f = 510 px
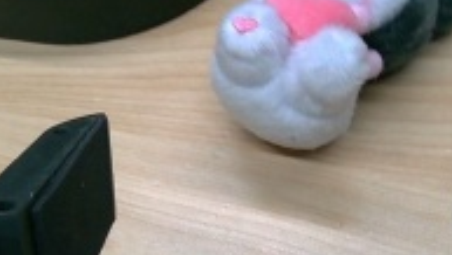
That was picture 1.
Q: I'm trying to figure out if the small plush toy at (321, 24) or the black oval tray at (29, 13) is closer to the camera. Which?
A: small plush toy
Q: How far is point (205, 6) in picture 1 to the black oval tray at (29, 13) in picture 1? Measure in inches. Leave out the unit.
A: 3.4
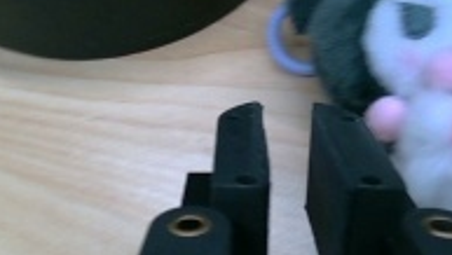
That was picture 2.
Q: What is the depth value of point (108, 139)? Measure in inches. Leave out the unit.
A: 6.7
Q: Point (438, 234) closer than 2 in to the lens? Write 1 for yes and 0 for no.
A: 0
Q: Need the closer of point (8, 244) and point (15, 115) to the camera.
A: point (8, 244)
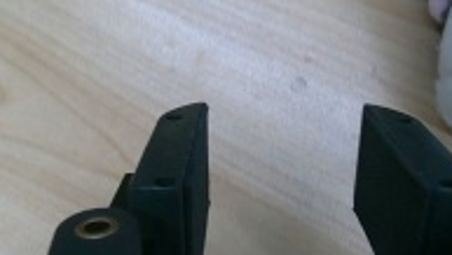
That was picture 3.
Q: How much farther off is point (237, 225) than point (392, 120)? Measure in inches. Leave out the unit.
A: 1.6
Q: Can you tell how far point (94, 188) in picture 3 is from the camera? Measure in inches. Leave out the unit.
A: 5.5
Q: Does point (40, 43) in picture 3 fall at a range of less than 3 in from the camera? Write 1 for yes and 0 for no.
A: 0
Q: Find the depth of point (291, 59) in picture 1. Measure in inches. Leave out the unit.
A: 6.3
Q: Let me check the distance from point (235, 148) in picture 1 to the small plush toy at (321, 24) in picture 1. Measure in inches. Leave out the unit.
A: 2.3
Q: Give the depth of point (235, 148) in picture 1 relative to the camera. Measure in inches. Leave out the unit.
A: 7.7
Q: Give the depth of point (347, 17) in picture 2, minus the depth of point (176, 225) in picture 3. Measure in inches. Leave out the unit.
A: 2.0
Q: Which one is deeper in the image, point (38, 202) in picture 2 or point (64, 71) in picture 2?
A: point (64, 71) in picture 2
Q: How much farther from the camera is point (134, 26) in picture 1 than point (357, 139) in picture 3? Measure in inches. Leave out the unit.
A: 4.3
